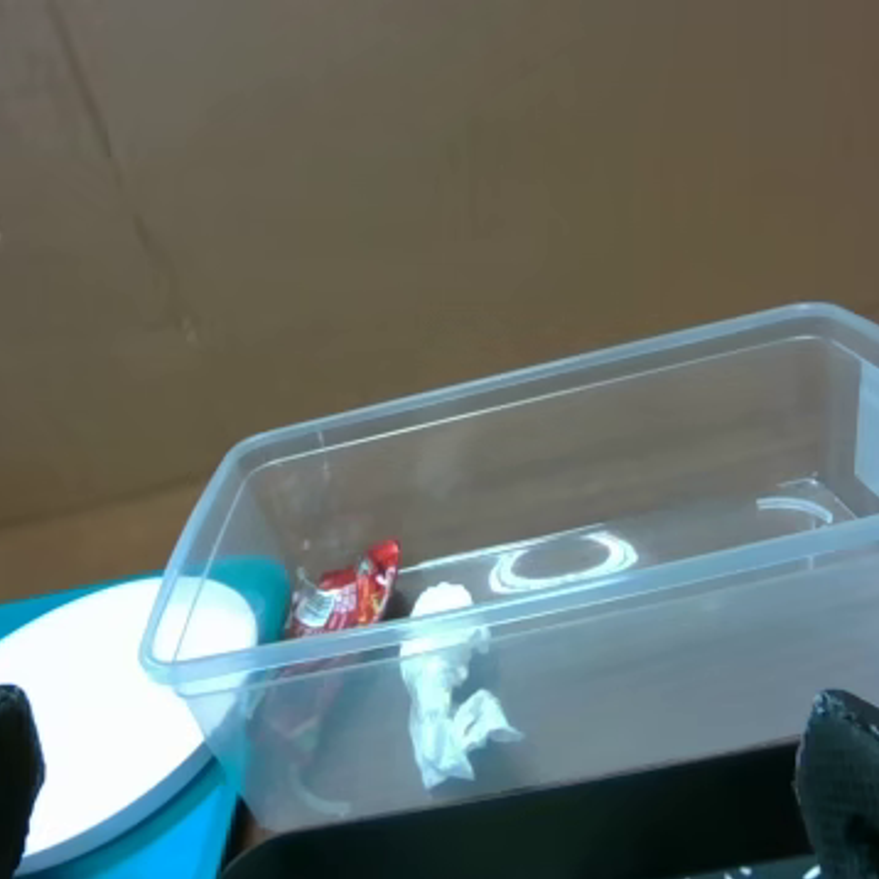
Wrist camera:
Measured from the camera, the white tissue seen at (453, 727) is 11.2 inches away.
The sideways correction needed to align the end effector with the white tissue seen at (453, 727) is 0.5 inches to the right.
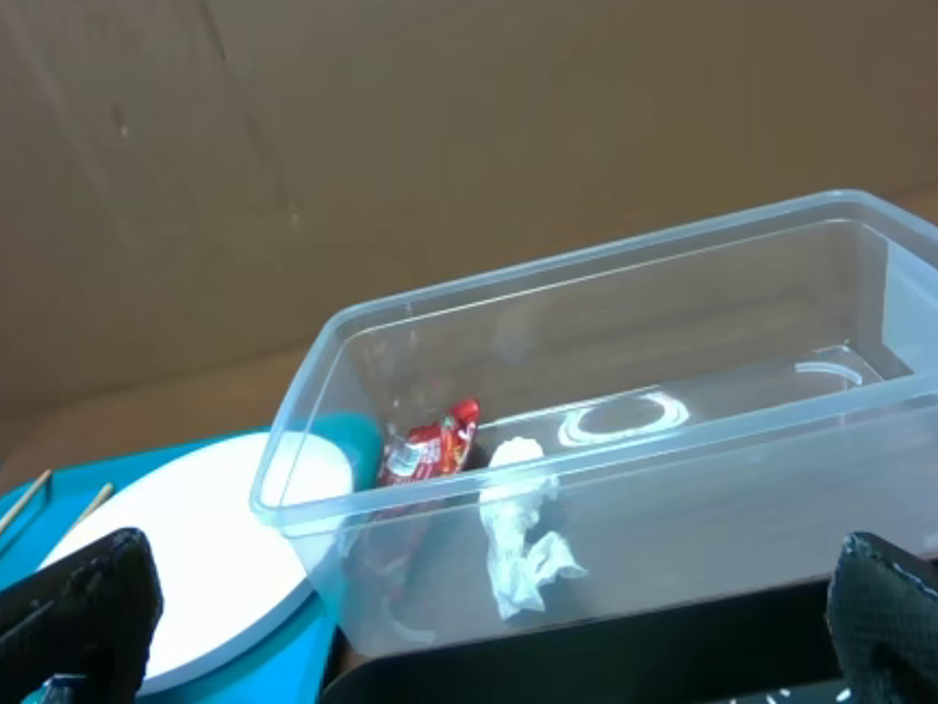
Measured from the camera, the white tissue seen at (524, 570) is 11.2 inches away.
The sideways correction needed to align the end effector with the white tissue seen at (524, 570) is 0.5 inches to the right.
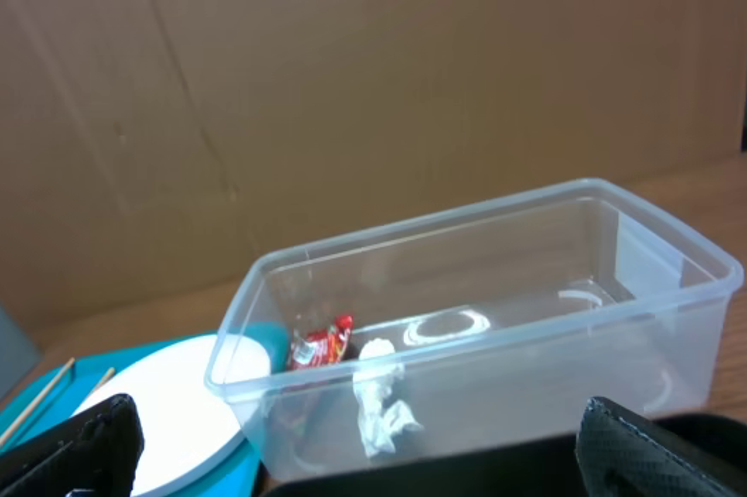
Measured from the camera, the white tissue seen at (381, 424) is 11.2 inches away.
The sideways correction needed to align the end effector with the white tissue seen at (381, 424) is 0.6 inches to the right.
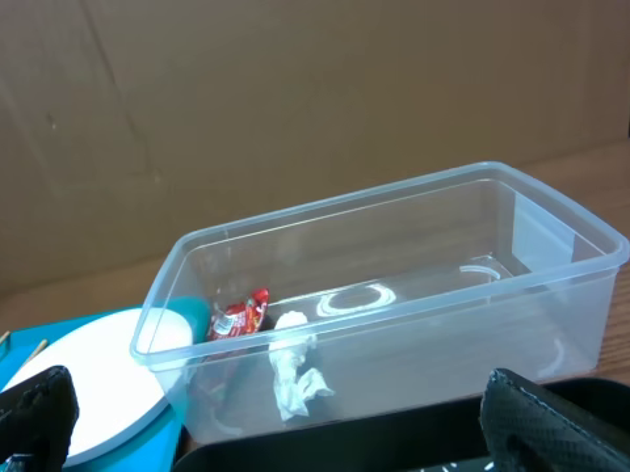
Measured from the camera, the white tissue seen at (297, 388) is 11.4 inches away.
The sideways correction needed to align the end effector with the white tissue seen at (297, 388) is 0.5 inches to the right.
